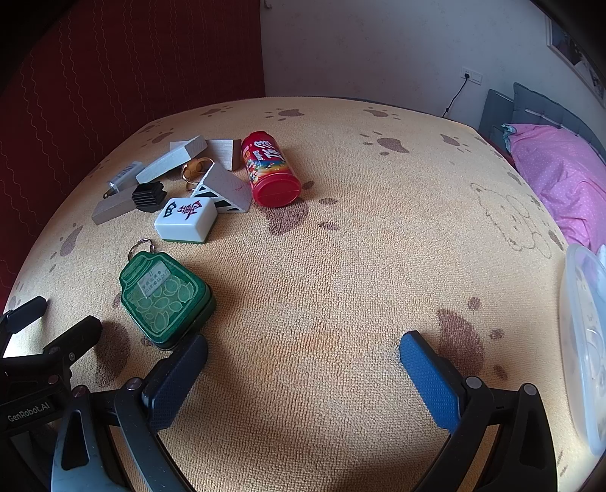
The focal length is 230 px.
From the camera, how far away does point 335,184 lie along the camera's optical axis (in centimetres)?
18.5

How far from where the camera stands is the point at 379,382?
0.10m

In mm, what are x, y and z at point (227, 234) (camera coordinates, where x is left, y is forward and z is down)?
(52, 153, -23)

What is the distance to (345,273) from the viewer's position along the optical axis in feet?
0.44

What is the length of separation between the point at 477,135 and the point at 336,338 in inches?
20.61

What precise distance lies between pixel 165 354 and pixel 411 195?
213mm

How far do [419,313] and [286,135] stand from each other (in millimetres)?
239

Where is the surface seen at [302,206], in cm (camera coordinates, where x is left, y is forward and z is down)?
(0.1, 16.8, -4.5)

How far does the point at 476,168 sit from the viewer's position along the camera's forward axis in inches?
9.00

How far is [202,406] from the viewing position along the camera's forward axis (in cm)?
9.1

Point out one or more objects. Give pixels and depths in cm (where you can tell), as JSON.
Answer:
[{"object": "clear plastic container", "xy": [585, 341]}, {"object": "red candy tube", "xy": [270, 169], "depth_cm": 15.1}, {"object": "white striped wedge", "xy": [225, 189], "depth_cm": 15.7}, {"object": "green jar-shaped keychain", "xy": [165, 297], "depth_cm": 10.4}, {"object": "white mahjong tile", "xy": [186, 218], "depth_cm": 13.7}, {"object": "pink bedcover", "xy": [561, 182]}]

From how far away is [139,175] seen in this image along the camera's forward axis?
19.1 centimetres

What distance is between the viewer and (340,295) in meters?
0.13

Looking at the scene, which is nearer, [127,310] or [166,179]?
[127,310]

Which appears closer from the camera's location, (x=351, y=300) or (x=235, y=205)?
(x=351, y=300)

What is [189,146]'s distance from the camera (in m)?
0.17

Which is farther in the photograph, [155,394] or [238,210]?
[238,210]

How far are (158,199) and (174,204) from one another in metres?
0.04
